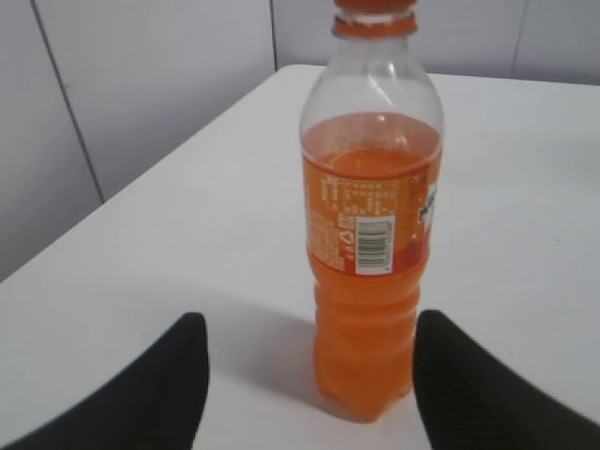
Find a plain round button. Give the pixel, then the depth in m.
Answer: I can't tell, because I don't see any plain round button.
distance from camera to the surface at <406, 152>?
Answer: It's about 0.179 m away.
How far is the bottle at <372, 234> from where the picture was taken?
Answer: Its depth is about 0.193 m.
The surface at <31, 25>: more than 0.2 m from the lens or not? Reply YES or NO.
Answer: YES
